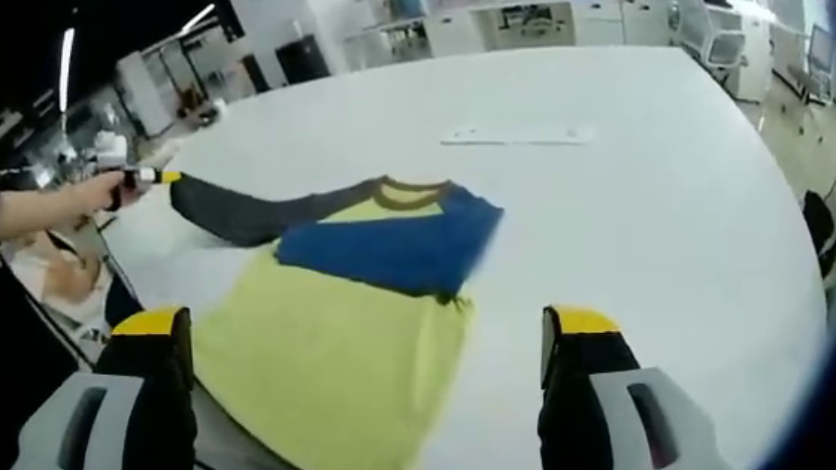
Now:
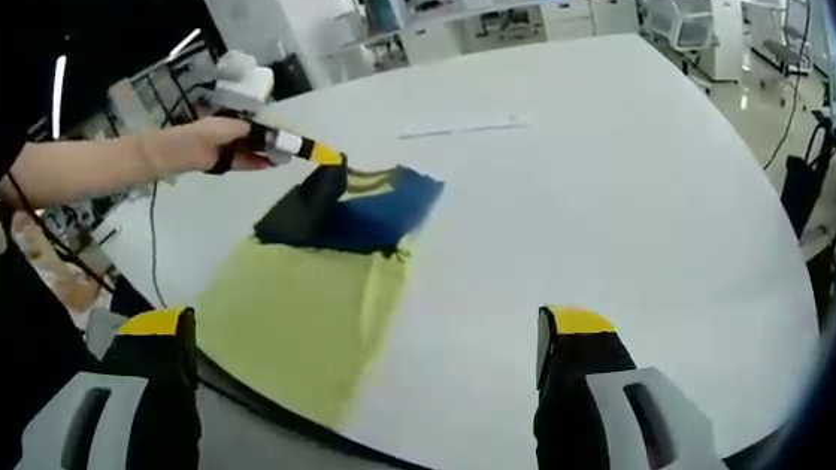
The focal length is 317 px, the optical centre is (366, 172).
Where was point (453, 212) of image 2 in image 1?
[516, 250]
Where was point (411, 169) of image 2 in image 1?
[463, 188]
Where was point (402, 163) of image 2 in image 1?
[450, 178]
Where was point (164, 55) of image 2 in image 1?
[176, 30]
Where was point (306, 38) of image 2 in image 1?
[325, 19]
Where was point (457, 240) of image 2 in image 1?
[523, 288]
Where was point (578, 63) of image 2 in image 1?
[628, 75]
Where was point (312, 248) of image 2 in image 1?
[344, 279]
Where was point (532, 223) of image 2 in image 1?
[604, 272]
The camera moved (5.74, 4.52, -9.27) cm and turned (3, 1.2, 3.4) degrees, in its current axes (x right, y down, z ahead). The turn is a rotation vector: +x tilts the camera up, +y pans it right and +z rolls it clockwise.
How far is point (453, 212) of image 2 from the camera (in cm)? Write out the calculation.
In image 1: (516, 250)
Lens distortion: too large to triangulate
Depth by eye ~ 43.9 cm
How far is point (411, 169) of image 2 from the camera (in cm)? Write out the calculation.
In image 1: (463, 188)
Lens distortion: small
Corrected for the turn = (463, 188) rotated by (-3, -1.2, -3.4) degrees = (457, 199)
Disparity in x = 457 - 411 = 46 px
Pixels from centre = 457 - 366 = 91 px
Depth = (focal length * move right - pixels from centre * move ahead) / disparity = (317 * 5.74 - 91 * (-9.27)) / 46 = (1819.58 - (-843.57)) / 46 = 2663.15 / 46 = 57.9 cm
